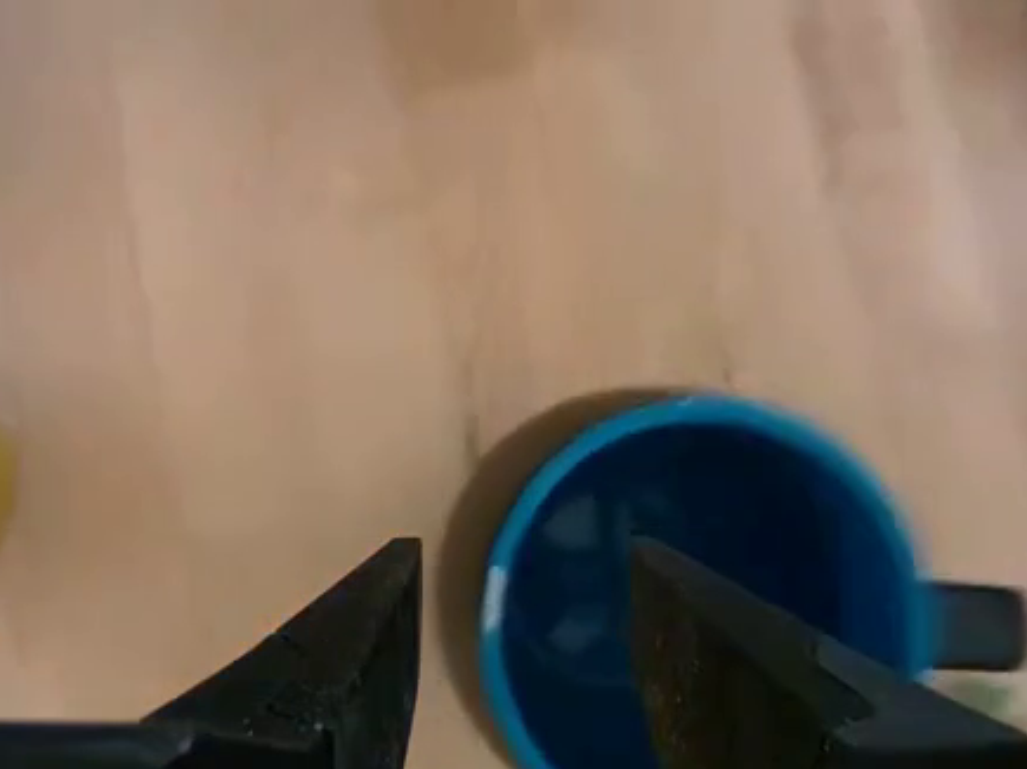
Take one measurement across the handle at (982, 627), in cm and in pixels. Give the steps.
Physical span ≈ 2.9 cm
Opposite edges: (982, 586), (982, 671)
Span in pixels = 671 - 586 = 85 px
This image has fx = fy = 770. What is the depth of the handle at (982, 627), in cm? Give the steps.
Distance = focal length × physical span / span in pixels = 770 × 2.9 / 85 = 26.3 cm
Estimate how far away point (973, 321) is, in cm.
26.9
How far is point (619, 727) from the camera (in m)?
0.242
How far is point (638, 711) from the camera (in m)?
0.252
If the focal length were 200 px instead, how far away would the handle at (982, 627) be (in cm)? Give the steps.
Distance = focal length × physical span / span in pixels = 200 × 2.9 / 85 = 6.8 cm
